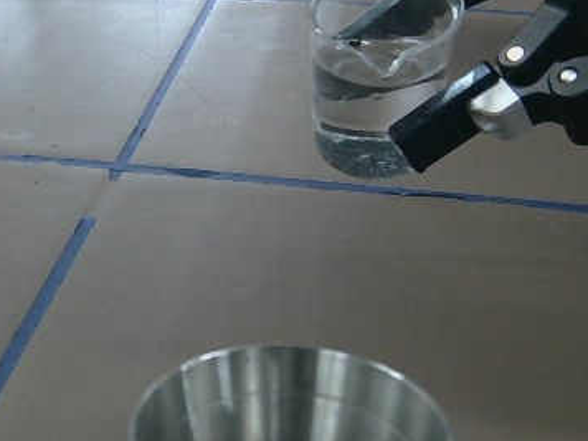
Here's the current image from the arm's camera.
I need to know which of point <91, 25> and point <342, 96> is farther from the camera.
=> Point <91, 25>.
